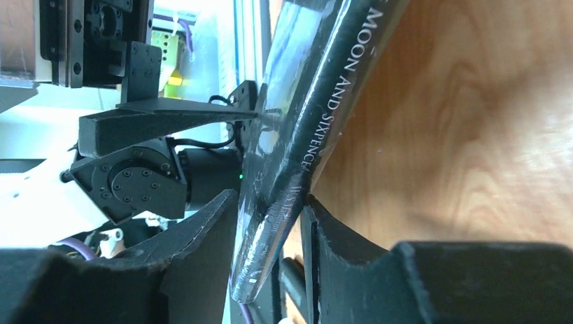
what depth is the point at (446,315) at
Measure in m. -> about 0.030 metres
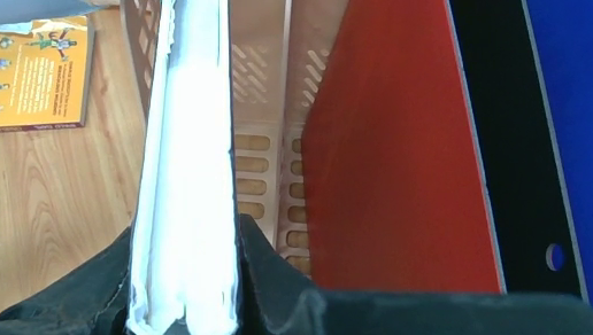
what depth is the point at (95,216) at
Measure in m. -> about 0.458 metres
